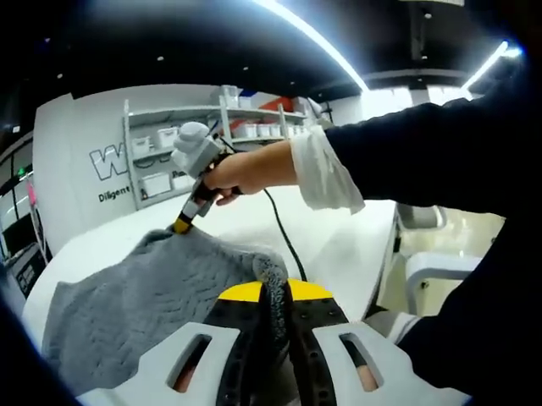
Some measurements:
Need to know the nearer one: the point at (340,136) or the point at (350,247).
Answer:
The point at (340,136).
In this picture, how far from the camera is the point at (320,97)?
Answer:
16.2 ft.
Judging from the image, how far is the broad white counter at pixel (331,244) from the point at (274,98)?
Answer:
16.3 ft.
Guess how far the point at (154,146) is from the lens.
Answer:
6.3 ft.
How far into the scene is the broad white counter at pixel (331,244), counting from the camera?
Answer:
0.8 ft.
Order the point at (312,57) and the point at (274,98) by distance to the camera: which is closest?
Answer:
The point at (312,57).
